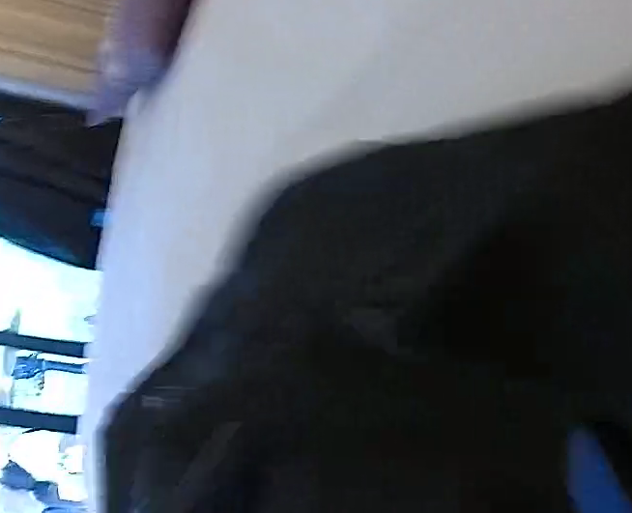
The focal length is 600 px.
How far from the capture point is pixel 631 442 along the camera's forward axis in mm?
87

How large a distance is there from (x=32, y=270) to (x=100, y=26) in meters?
1.062

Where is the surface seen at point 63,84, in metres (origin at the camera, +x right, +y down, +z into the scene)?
(-0.938, -0.621, 1.970)

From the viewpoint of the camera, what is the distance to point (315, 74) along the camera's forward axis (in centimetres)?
28.0

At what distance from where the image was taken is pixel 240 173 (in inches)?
14.21

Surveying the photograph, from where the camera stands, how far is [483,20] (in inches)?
6.41

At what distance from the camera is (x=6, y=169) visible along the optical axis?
167.8 cm

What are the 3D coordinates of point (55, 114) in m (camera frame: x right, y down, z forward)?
(-0.898, -0.479, 1.848)

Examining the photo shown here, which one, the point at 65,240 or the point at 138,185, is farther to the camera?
the point at 65,240

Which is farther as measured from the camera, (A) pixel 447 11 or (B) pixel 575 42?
(A) pixel 447 11

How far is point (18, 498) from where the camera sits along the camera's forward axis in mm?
2632

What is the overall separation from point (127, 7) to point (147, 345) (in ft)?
1.870

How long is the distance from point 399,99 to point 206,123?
320mm

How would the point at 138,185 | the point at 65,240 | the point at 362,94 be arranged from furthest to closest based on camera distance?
the point at 65,240 → the point at 138,185 → the point at 362,94

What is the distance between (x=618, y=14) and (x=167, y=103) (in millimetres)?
691

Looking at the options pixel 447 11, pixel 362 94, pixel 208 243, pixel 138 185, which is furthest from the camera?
pixel 138 185

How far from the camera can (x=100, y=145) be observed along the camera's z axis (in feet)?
5.872

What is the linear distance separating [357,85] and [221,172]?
18.8cm

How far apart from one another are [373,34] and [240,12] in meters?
0.296

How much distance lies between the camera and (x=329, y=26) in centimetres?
28.1

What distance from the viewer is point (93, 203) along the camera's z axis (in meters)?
1.791

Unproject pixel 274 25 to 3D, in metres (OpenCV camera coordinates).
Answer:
(-0.031, -0.153, 0.375)
